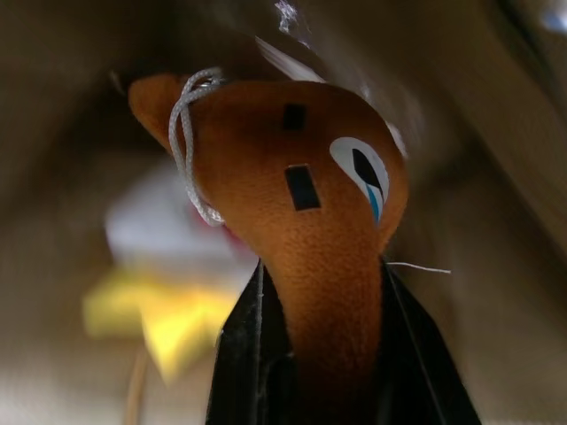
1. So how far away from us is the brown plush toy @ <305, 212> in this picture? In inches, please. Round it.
3
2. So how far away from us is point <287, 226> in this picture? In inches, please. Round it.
3
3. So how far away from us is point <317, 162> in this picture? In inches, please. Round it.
3
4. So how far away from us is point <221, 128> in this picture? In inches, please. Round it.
4
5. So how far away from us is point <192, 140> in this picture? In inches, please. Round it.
4
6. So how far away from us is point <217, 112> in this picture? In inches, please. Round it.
4
